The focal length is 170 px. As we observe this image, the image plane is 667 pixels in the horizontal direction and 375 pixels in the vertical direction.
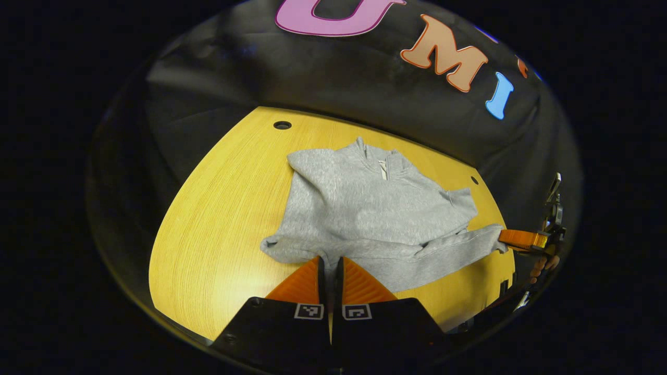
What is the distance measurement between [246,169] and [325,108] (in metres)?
0.321

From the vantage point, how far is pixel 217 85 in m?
0.289

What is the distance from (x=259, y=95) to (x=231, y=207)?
37.7cm

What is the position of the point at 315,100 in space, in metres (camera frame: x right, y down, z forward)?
(-0.054, -0.300, 0.425)

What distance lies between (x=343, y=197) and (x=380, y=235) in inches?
3.56

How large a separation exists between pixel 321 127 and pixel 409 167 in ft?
0.944

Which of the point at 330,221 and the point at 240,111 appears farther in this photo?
the point at 240,111

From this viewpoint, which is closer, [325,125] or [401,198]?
[401,198]

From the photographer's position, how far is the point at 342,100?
16.60 inches

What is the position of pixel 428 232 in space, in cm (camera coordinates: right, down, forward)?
(17.3, 8.8, 25.8)

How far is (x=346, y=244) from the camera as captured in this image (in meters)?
0.211

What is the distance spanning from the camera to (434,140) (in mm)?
512

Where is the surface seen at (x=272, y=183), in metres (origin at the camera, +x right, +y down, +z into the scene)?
(-0.114, -0.015, 0.300)

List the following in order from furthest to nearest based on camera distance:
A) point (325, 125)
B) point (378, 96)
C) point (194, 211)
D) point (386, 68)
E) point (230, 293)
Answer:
point (325, 125)
point (378, 96)
point (386, 68)
point (194, 211)
point (230, 293)

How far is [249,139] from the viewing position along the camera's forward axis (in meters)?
0.367

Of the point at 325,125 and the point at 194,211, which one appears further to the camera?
the point at 325,125

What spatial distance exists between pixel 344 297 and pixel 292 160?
0.258 metres

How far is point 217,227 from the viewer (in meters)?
0.215

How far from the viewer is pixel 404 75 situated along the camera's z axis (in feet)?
1.028

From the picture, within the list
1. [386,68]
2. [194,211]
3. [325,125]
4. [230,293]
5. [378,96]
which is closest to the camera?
[230,293]

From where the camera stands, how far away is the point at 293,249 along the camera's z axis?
0.192 meters

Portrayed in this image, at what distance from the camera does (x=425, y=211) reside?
302 millimetres

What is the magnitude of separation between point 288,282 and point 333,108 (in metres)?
0.510
